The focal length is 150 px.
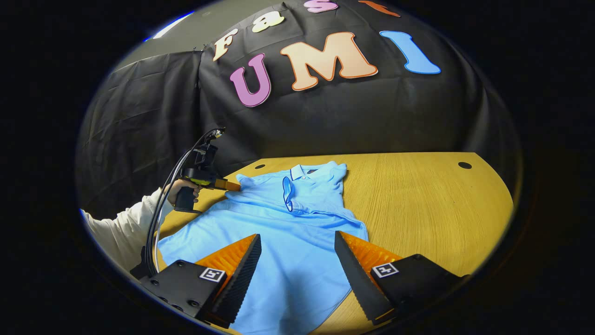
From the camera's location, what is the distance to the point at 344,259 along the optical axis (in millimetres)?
103

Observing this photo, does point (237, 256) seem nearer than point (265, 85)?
Yes

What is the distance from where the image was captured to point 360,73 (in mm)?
408

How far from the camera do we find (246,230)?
0.260 m

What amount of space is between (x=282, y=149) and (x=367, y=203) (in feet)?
1.796

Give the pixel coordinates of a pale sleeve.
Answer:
[125,228]

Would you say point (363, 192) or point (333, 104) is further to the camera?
point (333, 104)

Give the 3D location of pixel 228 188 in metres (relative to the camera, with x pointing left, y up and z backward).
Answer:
(0.199, -0.054, -0.386)

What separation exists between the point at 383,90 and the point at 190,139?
106.0 cm

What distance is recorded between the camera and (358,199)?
29.2cm

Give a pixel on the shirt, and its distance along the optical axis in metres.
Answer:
(279, 232), 0.242 metres

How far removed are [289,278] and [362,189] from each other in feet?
0.860

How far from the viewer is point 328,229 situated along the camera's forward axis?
0.731ft

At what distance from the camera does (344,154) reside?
599mm

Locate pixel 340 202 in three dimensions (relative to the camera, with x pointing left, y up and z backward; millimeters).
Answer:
(-82, -67, -274)

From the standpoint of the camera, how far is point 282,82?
0.550 m

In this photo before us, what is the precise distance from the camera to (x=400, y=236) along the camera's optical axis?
168mm

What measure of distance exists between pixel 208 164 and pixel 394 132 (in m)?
0.628

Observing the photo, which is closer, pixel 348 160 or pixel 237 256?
pixel 237 256
